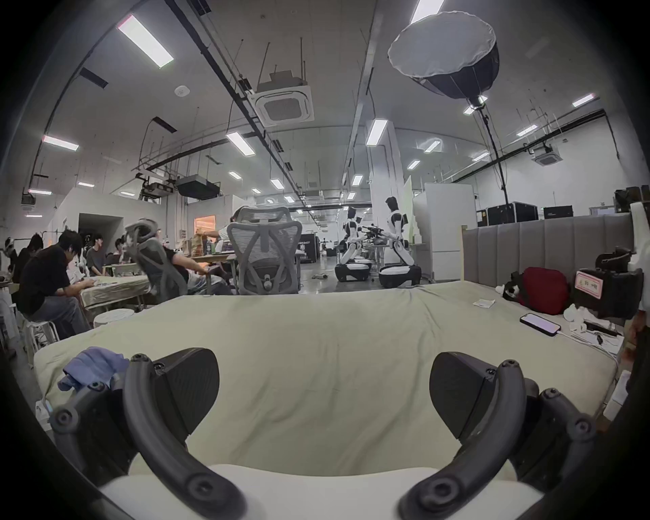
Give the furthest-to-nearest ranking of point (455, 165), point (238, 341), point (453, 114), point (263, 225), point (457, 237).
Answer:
point (455, 165), point (453, 114), point (457, 237), point (263, 225), point (238, 341)

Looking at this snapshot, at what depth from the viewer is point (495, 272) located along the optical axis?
78.5 cm

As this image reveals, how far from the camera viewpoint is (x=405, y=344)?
459 millimetres

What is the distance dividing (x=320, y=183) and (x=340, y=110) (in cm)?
356.9

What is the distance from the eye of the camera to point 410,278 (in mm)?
2861

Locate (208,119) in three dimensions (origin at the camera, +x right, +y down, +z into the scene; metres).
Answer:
(-3.305, -3.968, 3.787)

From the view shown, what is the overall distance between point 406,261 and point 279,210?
253.5cm

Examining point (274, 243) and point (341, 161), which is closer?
point (274, 243)

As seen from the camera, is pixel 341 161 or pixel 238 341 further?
pixel 341 161

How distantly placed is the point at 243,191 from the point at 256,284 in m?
7.198

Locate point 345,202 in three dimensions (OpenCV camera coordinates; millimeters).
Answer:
(796, -2312, 7404)

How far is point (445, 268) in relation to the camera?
2914mm

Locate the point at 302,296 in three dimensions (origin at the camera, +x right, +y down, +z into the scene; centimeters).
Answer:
(-13.2, 20.3, 106.3)

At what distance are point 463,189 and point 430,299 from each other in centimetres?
305.9

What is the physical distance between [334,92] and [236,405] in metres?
5.673

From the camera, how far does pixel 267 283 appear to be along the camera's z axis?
130.4 cm

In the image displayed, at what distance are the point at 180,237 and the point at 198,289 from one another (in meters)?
6.198

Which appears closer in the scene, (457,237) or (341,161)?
(457,237)

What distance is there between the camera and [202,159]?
5.532 m

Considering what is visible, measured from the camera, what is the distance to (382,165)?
5.586 metres

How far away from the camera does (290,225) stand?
1.203 meters

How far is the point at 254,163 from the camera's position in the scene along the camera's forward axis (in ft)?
20.571

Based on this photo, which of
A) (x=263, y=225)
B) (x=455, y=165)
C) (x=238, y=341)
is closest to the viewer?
(x=238, y=341)
